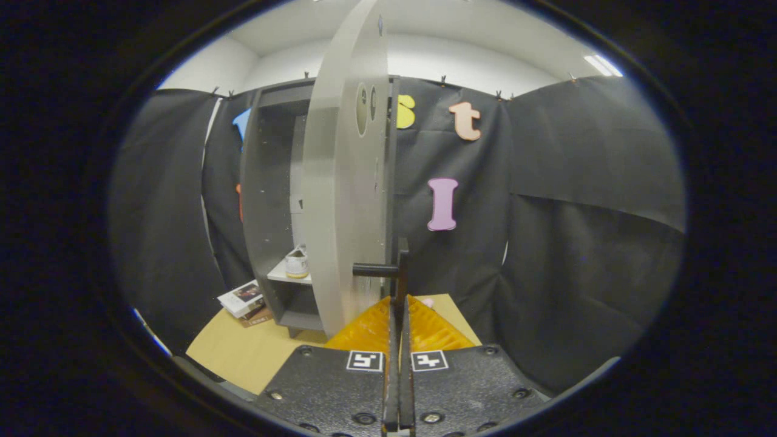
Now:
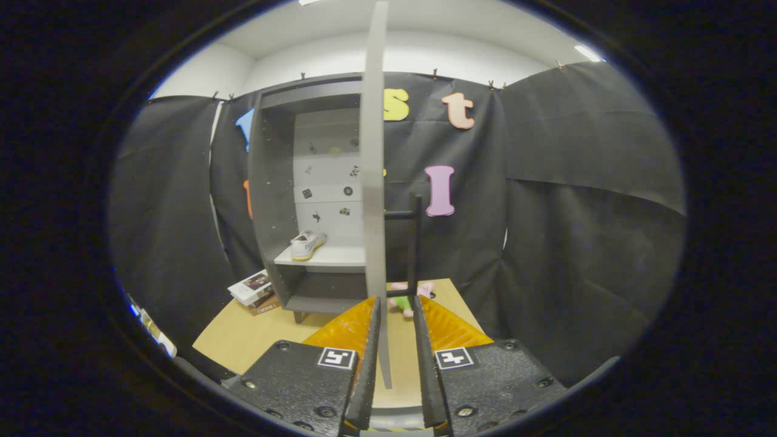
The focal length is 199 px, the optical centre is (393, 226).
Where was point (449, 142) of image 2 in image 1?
[454, 154]
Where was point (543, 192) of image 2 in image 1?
[547, 208]
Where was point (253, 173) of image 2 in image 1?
[246, 176]
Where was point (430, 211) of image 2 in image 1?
[431, 225]
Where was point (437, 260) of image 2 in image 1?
[436, 274]
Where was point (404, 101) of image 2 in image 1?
[410, 108]
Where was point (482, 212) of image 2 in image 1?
[484, 226]
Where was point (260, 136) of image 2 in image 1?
[256, 137]
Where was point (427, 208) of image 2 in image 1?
[428, 222]
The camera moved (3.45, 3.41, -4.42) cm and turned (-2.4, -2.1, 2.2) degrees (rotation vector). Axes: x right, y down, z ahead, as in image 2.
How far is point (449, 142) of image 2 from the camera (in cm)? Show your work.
Same point in image 1: (454, 154)
Lens distortion: too large to triangulate
Depth by eye ≈ 97.7 cm
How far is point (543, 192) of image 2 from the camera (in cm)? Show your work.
Same point in image 1: (547, 208)
Lens distortion: too large to triangulate
Depth by eye ≈ 77.5 cm
